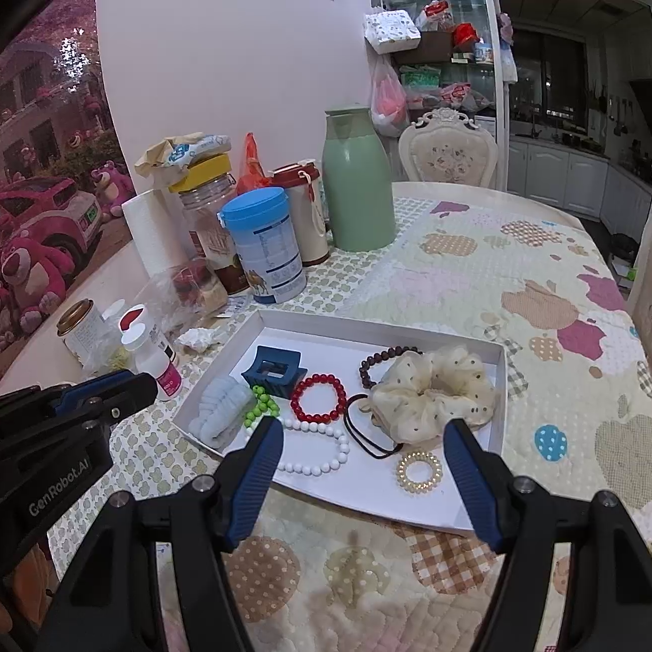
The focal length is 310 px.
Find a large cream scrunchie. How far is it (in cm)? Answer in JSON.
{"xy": [435, 391], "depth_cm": 29.4}
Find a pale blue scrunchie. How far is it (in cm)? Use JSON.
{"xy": [221, 409], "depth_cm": 30.4}
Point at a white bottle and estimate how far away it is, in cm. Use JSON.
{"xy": [156, 363], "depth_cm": 33.5}
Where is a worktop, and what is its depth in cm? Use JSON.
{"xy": [474, 280], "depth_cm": 46.7}
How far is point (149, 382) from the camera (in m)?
0.141
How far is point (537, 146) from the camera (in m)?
2.204
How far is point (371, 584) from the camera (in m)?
0.195
